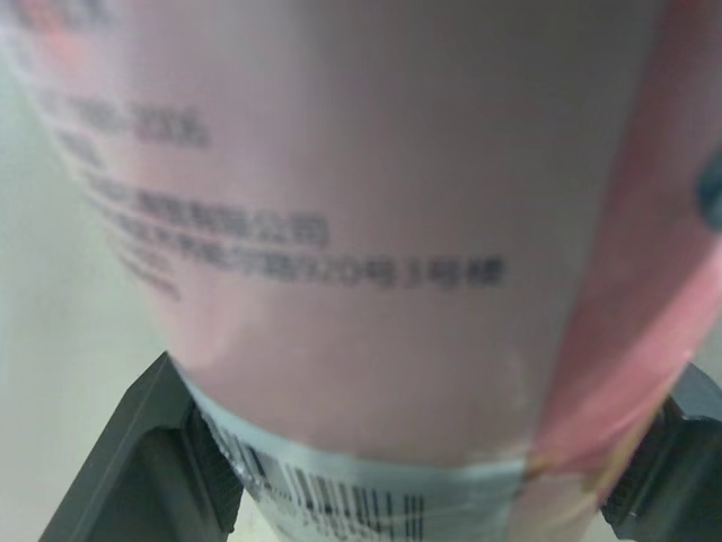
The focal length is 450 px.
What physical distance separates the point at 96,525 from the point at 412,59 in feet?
0.21

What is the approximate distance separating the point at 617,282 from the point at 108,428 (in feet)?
0.22

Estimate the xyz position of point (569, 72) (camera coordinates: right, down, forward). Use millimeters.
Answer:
(17, -17, 37)

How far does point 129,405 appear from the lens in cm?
6.2

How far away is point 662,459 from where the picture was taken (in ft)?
0.20

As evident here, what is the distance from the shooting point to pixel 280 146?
0.04m

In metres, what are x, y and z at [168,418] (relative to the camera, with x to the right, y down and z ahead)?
(-0.027, 0.020, 0.061)

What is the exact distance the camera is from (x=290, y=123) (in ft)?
0.13

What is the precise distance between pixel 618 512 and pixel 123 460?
72mm

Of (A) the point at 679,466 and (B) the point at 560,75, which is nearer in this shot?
(B) the point at 560,75

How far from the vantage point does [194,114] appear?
0.04 metres

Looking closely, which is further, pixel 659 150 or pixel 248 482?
pixel 248 482

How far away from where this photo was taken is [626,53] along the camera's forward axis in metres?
0.04

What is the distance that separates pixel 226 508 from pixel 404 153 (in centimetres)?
6.3

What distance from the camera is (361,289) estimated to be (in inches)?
1.79

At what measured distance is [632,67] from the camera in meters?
0.04

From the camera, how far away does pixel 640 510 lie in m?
0.07

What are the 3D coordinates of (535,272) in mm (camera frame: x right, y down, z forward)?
(17, 0, 44)

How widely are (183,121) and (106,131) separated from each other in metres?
0.01

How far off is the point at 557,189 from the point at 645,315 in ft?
0.07

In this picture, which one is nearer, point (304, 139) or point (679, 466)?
point (304, 139)
